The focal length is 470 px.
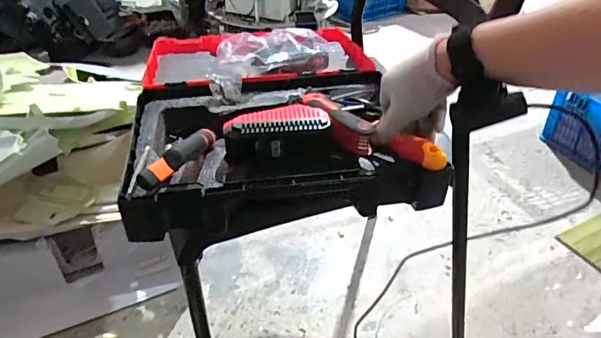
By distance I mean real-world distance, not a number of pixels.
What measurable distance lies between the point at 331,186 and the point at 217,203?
125 mm

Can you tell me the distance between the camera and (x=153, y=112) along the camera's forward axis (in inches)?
25.53

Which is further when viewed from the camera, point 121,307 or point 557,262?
point 557,262

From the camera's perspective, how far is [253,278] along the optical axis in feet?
3.427

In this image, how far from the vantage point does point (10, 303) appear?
0.909 metres

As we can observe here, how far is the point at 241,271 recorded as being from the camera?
1.053 meters

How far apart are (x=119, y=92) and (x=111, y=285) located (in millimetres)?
487

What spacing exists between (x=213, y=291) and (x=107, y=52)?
4.162ft

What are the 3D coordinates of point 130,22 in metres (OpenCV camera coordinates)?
(-0.702, -0.609, 1.937)

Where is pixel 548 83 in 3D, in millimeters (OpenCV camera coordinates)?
(231, -79, 435)

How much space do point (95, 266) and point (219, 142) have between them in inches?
23.88

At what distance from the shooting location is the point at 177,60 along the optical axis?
88.0cm

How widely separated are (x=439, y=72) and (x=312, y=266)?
69.6 cm

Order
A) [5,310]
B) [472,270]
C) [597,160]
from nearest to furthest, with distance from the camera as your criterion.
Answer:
[5,310] < [472,270] < [597,160]

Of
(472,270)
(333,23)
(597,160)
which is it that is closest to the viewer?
(472,270)

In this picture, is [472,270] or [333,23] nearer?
[472,270]

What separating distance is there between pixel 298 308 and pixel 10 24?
1.448m

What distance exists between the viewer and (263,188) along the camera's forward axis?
502mm

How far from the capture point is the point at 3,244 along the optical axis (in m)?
0.914

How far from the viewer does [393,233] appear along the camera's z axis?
41.56 inches

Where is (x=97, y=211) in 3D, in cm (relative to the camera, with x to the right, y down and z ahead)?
(-41.4, 8.6, 95.2)

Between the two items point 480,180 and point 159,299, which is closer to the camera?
point 159,299

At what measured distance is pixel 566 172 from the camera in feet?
4.443
